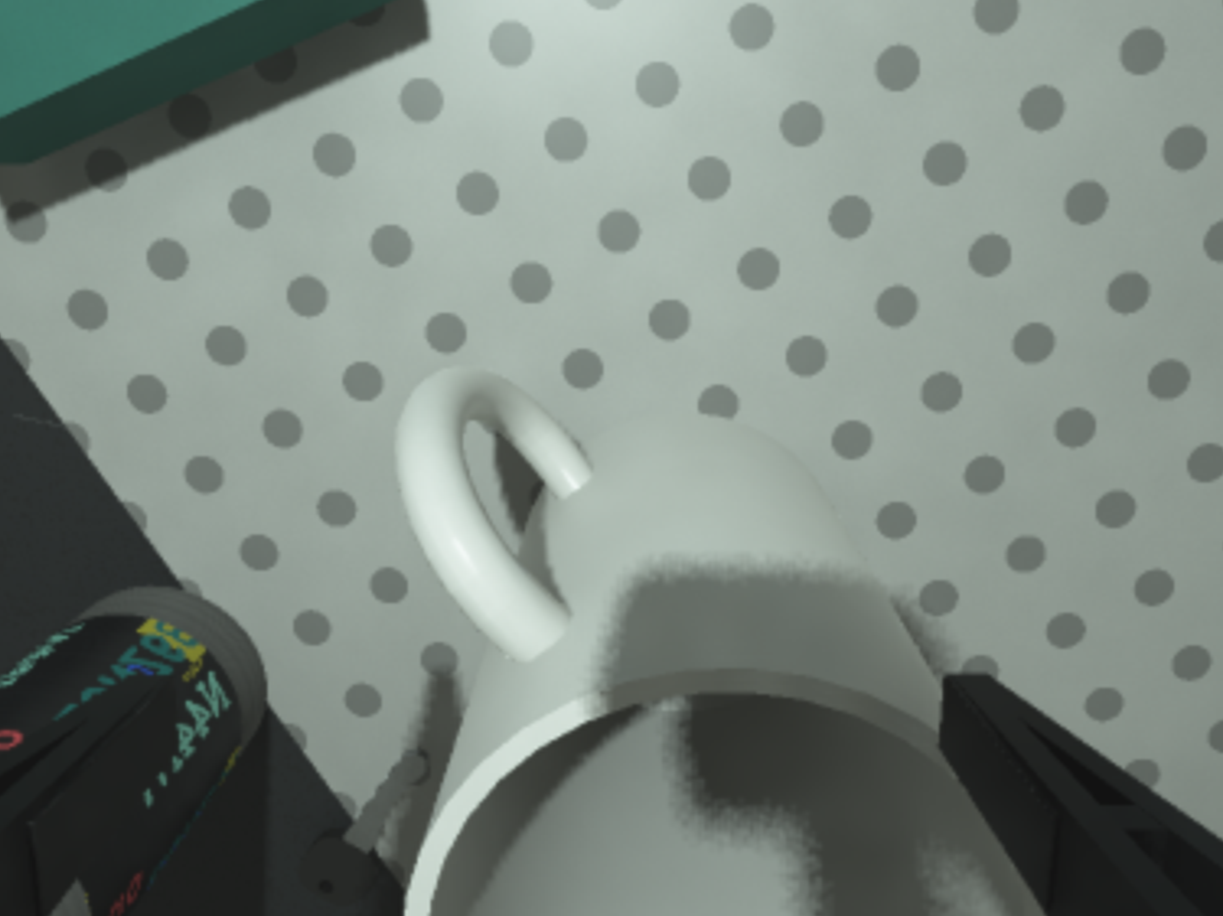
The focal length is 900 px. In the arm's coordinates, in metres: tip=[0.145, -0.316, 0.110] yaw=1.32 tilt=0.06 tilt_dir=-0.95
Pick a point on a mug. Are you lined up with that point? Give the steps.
Mug: pixel (683, 780)
Going straight down, the gripper lands at: (603, 424)
Error right in the image ~ 0.020 m
Error up in the image ~ -0.072 m
Image right, in the arm's axes = (cos(yaw), sin(yaw)) = (cos(1.32), sin(1.32)) = (0.248, 0.969)
Image up, in the arm's axes = (-sin(yaw), cos(yaw)) = (-0.969, 0.248)
Move = error right * image right + error up * image up = 0.020 * (0.248, 0.969) + (-0.072) * (-0.969, 0.248) = (0.075, 0.002) m
New position = tip + move = (0.145, -0.316) + (0.075, 0.002) = (0.220, -0.314) m
Distance to move = sqrt(0.075**2 + 0.002**2) = 0.075 m
Lined up (within 0.02 m)? 0.075 >= 0.02, so no
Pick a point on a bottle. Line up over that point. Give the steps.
Bottle: pixel (30, 699)
Going straight down, the gripper lands at: (603, 424)
Error right in the image ~ -0.109 m
Error up in the image ~ -0.042 m
Image right, in the arm's axes = (cos(yaw), sin(yaw)) = (cos(1.32), sin(1.32)) = (0.248, 0.969)
Image up, in the arm's axes = (-sin(yaw), cos(yaw)) = (-0.969, 0.248)
Move = error right * image right + error up * image up = -0.109 * (0.248, 0.969) + (-0.042) * (-0.969, 0.248) = (0.014, -0.116) m
New position = tip + move = (0.145, -0.316) + (0.014, -0.116) = (0.159, -0.432) m
Distance to move = sqrt(0.014**2 + (-0.116)**2) = 0.117 m
Already lined up (within 0.02 m)? 0.117 >= 0.02, so no
